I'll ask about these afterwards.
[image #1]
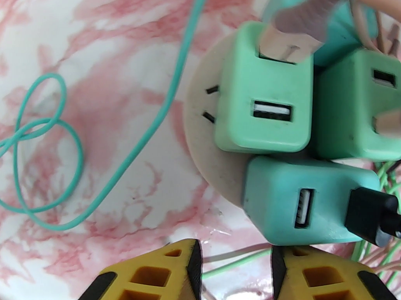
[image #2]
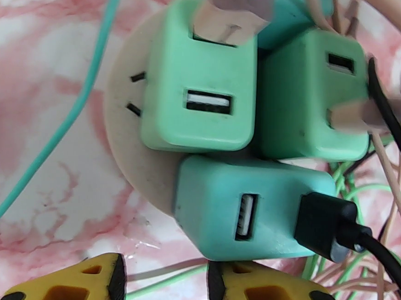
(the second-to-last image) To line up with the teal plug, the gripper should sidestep right.
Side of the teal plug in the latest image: right.
